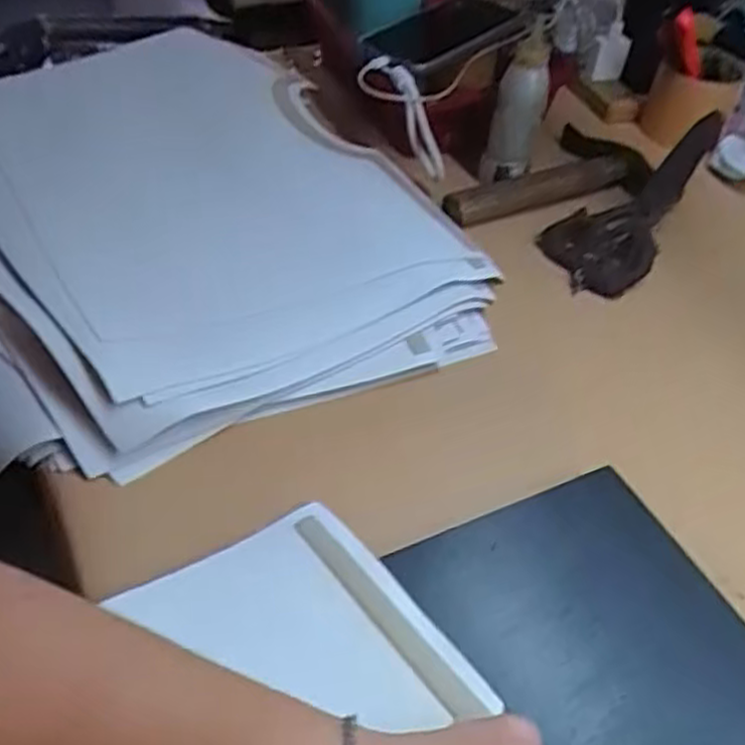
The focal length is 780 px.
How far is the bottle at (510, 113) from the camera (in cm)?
63.8
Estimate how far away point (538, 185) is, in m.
0.65
